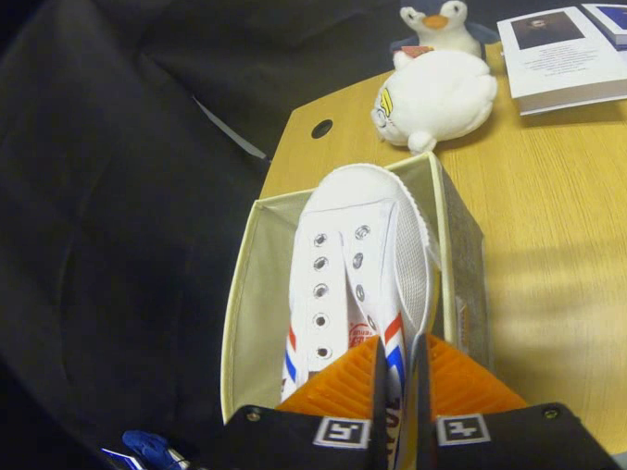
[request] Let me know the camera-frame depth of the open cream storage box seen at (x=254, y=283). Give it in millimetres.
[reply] Depth: 277 mm.
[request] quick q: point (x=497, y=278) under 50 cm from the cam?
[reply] Yep.
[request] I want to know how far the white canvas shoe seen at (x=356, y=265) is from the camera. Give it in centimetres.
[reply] It's roughly 15.4 cm from the lens.
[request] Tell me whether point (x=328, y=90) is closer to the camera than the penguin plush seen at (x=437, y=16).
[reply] Nope.
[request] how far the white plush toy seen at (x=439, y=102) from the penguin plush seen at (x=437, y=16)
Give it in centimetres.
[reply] roughly 16.4 cm
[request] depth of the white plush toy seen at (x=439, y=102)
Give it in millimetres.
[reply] 319 mm, roughly.
